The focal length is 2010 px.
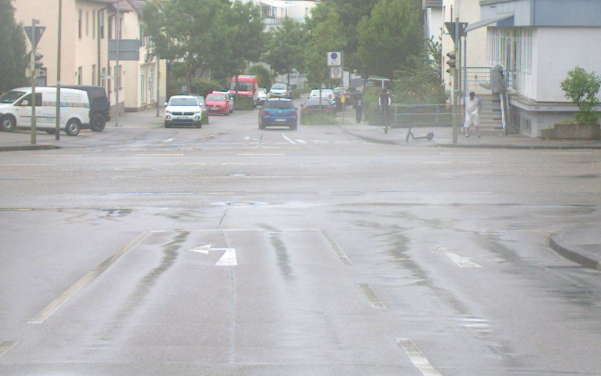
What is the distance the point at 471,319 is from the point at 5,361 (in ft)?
16.7

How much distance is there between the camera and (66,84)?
78.6 m

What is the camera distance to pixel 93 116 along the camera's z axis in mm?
79224

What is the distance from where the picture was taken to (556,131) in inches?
2584

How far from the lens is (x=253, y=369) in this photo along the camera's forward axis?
1328 centimetres

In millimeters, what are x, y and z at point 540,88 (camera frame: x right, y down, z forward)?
(8857, -3648, 74247)

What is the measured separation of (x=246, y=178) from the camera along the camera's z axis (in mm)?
49377

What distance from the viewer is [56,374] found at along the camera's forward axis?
12721 millimetres

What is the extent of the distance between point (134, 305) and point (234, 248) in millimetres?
8953

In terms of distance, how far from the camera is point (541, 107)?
7269cm

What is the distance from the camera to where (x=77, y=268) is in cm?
2308

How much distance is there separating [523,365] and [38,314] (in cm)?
529

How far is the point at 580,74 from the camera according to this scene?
6836 centimetres

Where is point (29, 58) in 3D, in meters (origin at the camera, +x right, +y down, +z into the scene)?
(-10.78, -5.10, 79.81)

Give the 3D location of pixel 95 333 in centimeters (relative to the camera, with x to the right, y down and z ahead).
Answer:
(-161, 113, 1580)
